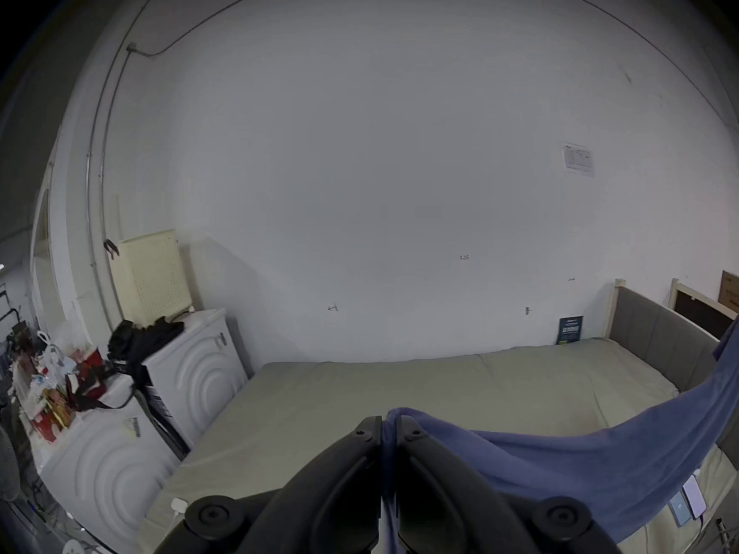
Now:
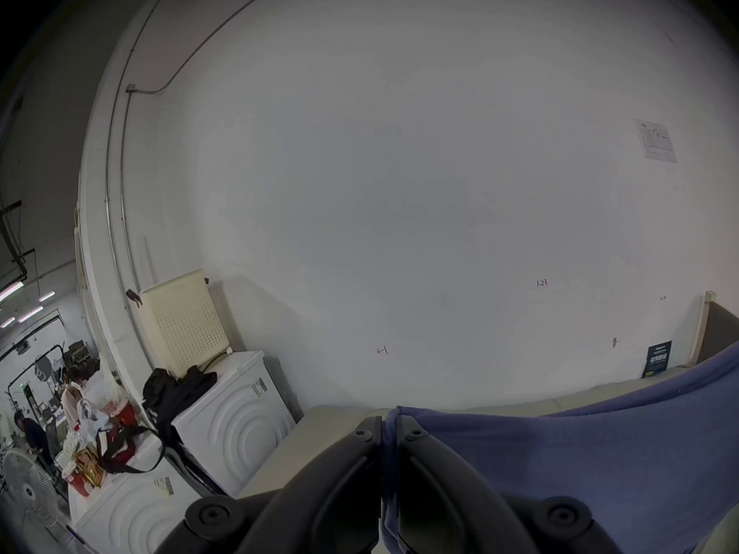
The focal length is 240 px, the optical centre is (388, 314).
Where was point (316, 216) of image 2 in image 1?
[289, 191]
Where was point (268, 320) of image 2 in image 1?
[231, 281]
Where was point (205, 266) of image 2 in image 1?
[177, 228]
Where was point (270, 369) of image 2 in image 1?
[230, 326]
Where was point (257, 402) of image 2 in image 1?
[218, 354]
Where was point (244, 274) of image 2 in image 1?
[213, 238]
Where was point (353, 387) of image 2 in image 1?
[303, 342]
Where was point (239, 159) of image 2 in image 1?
[226, 134]
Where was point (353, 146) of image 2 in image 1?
[328, 138]
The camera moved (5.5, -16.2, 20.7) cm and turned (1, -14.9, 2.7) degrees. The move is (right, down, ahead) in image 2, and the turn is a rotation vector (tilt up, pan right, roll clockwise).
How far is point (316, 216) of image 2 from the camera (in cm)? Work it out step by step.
Same point in image 1: (289, 191)
Lens distortion: too large to triangulate
Estimated depth ≈ 86.7 cm
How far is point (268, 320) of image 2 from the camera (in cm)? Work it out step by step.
Same point in image 1: (231, 281)
Lens distortion: too large to triangulate
Estimated depth ≈ 114.6 cm
